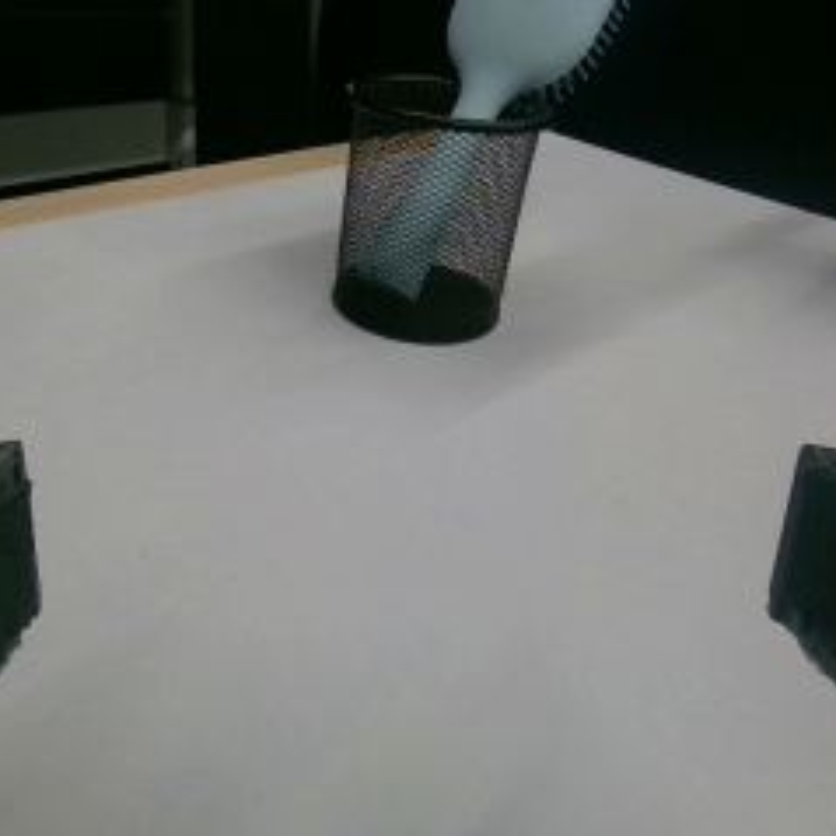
Operator: Of the cup and the bare white table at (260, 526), which lies nearer to the camera?
Robot: bare white table
Operator: Please work out how wide the cup is. (Unit: centimetres) A rough figure will do. Just the number.
Robot: 8
Operator: How long do you think the cup is? (Unit: centimetres) A rough figure will do. Just the number.
Robot: 12
Operator: Please determine how far apart the cup at (438, 211) and the brush at (512, 54) are. (Unit: centimetres) A rough figure will do. Just the number.
Robot: 8
